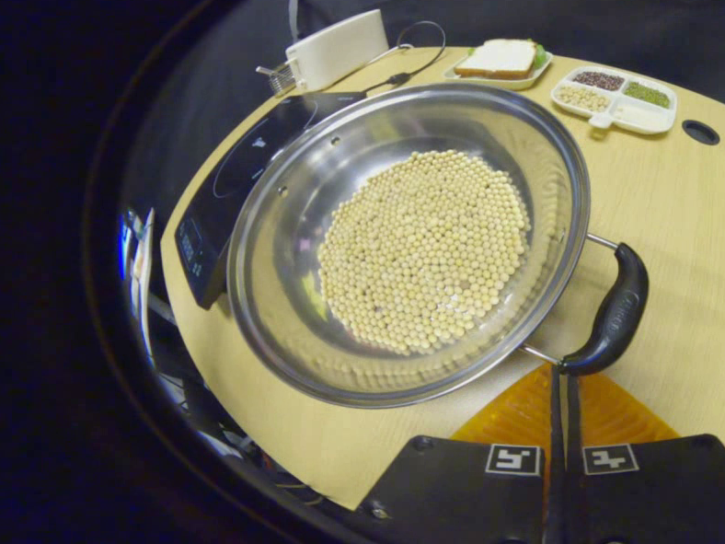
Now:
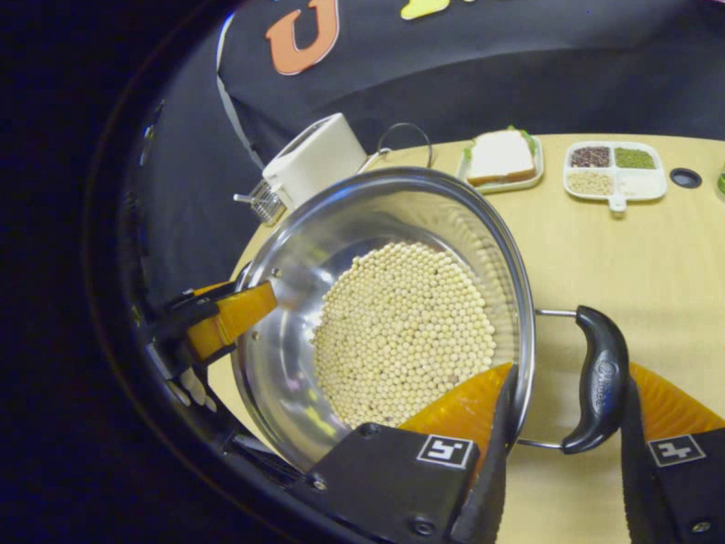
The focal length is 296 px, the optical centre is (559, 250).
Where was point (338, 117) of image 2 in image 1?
[374, 12]
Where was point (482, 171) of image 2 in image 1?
[473, 65]
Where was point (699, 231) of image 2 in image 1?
[689, 185]
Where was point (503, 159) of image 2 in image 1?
[501, 60]
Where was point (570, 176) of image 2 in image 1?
[564, 87]
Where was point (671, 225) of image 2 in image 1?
[658, 166]
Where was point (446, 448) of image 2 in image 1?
on the gripper
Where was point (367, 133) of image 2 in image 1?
[399, 34]
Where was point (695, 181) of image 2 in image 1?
[710, 139]
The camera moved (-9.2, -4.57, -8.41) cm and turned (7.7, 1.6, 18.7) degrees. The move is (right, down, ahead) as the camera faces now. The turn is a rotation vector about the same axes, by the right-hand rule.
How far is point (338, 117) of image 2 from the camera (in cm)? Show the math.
In image 1: (374, 12)
Lens distortion: too large to triangulate
Estimated depth ≈ 45.9 cm
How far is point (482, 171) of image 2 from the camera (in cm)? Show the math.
In image 1: (473, 65)
Lens distortion: too large to triangulate
Estimated depth ≈ 44.1 cm
